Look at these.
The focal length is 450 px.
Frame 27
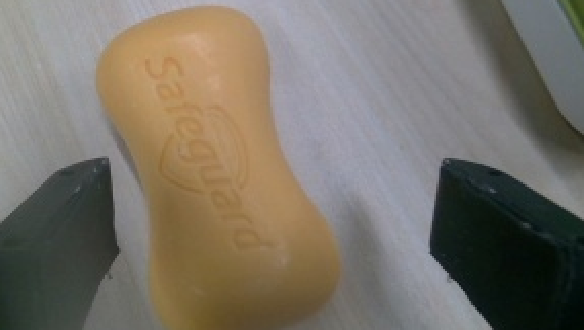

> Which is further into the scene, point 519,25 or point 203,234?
point 519,25
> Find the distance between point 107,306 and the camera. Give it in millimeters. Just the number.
131
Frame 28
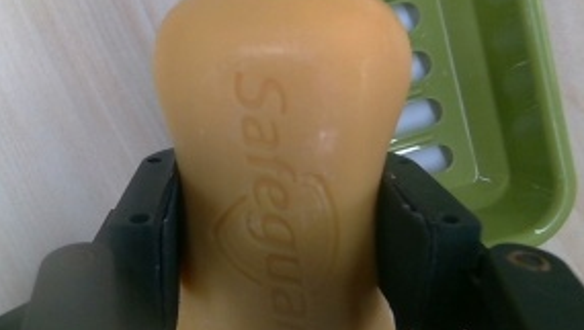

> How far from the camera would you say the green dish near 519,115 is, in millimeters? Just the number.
150
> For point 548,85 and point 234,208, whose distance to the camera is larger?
point 548,85
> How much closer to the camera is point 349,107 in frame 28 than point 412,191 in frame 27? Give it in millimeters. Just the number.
77
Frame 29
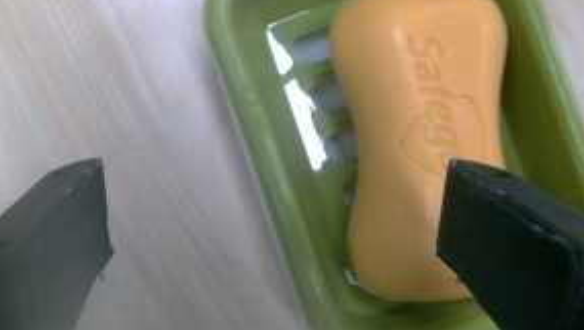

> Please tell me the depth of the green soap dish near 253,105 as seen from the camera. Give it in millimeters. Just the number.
125
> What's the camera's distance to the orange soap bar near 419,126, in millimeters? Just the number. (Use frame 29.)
126
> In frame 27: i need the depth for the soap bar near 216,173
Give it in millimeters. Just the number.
109
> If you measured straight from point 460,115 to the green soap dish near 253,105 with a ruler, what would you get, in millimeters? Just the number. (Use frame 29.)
56
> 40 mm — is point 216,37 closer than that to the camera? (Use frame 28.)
no
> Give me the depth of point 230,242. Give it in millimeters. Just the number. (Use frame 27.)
107
